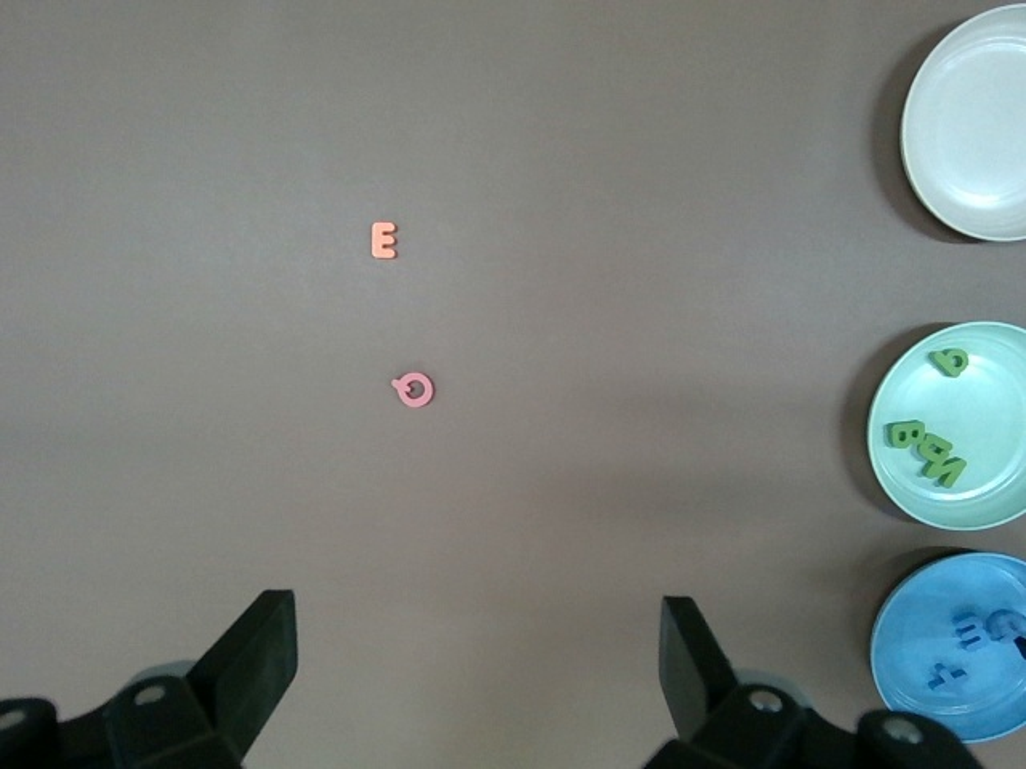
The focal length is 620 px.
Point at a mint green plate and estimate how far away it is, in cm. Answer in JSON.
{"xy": [973, 409], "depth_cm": 58.8}
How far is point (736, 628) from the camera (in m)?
0.621
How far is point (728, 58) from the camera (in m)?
0.552
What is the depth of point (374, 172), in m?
0.562
